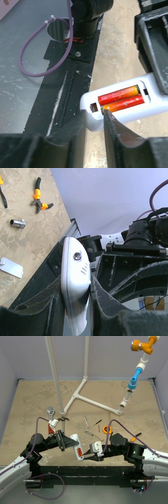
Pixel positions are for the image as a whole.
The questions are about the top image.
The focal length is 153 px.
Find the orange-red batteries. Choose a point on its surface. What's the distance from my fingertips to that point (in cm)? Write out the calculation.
Where the fingertips would meet: at (95, 113), depth ≈ 14.8 cm
Orange-red batteries: at (122, 98), depth ≈ 15.9 cm
Forward = object depth - fingertip depth = 15.9 - 14.8 = 1.1 cm
Right of the fingertips ≈ 2.8 cm
Down from the fingertips ≈ -1.3 cm
Total distance = sqrt(forward^2 + right^2 + down^2) = sqrt(1.1^2 + 2.8^2 + (-1.3)^2) = 3.3 cm
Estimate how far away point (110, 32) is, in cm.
45.6
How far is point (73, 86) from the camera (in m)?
0.357
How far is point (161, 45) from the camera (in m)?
0.156
